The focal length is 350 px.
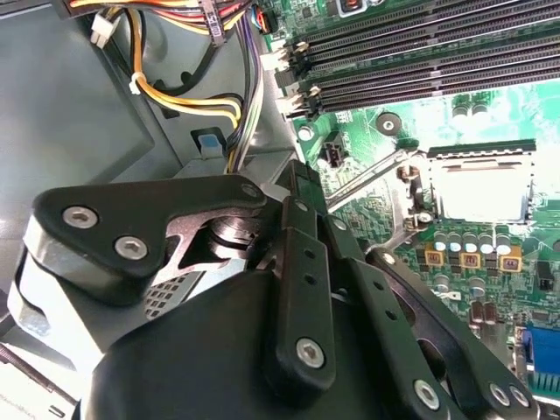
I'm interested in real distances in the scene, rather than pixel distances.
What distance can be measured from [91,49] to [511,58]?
8.19 inches

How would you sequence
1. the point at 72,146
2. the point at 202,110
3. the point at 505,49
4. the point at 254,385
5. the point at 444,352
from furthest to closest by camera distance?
the point at 72,146 → the point at 202,110 → the point at 505,49 → the point at 444,352 → the point at 254,385

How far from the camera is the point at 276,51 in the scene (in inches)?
5.73

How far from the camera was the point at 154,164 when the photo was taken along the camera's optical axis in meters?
0.236

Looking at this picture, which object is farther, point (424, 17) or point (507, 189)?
point (507, 189)

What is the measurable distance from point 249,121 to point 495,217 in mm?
129

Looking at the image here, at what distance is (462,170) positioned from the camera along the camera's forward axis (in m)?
0.155

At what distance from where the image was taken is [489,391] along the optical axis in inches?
3.13

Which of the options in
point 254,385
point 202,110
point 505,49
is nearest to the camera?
point 254,385

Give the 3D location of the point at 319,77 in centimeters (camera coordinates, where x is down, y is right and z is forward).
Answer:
(-6.1, 1.9, 16.0)

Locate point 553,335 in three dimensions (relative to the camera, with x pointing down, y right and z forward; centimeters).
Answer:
(7.3, 15.7, 19.6)

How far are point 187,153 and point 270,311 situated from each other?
7.49 inches

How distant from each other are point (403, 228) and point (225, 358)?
6.07 inches

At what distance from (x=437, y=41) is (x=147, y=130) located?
0.180 meters

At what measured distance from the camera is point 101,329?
0.216 ft

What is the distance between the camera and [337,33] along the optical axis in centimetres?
14.0

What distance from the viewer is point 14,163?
16.3cm

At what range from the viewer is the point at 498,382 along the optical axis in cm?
8.4

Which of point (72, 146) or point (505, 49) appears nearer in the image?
point (505, 49)

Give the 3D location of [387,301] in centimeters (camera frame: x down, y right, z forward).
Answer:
(2.4, 2.8, 8.9)

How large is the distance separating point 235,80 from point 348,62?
75 mm

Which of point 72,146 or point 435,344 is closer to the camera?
point 435,344

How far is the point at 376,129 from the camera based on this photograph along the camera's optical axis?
0.545 feet
